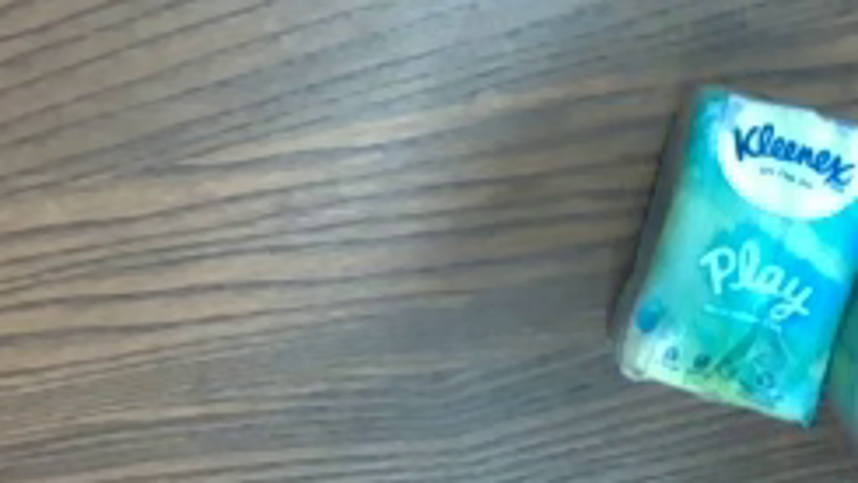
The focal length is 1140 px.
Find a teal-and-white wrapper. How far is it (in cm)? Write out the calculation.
Position in the image: (775, 190)
Edge pixels: (708, 398), (802, 108)
Size in pixels = √((802 − 708)² + (398 − 108)²) = 305 px
True size ≈ 7.4 cm
Depth = focal length × true size / size in pixels = 1140 × 7.4 / 305 = 27.7 cm
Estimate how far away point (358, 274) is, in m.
0.317
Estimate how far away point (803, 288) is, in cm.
26.9
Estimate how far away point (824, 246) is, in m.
0.266
